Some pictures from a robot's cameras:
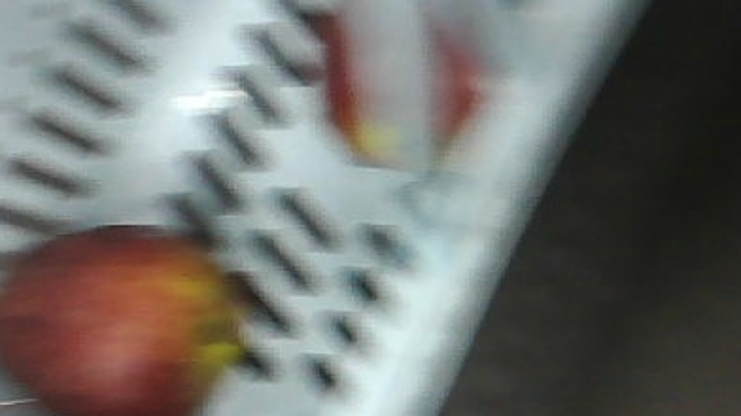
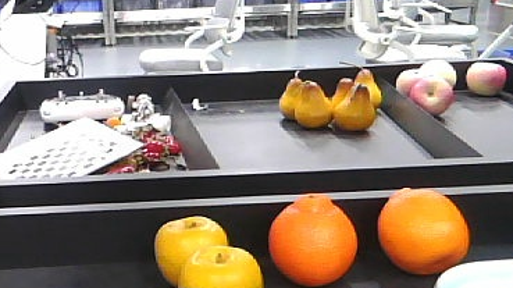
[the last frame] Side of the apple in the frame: right.
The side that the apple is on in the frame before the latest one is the left.
